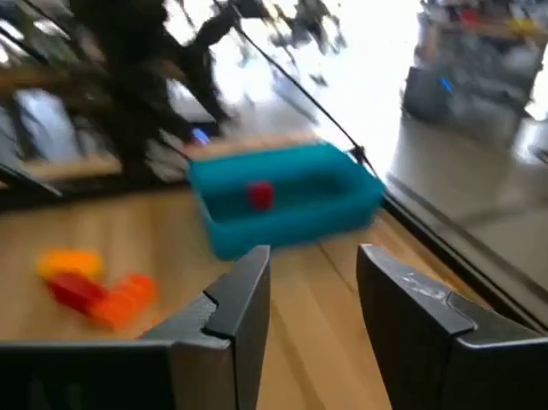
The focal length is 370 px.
Checking: how far is the blue tray from my camera right now?
Answer:
~18.9 in
How much is the width of the blue tray?
Answer:
~10.5 in
Depth to the yellow block located at [77, 262], please.
Answer:
~17.5 in
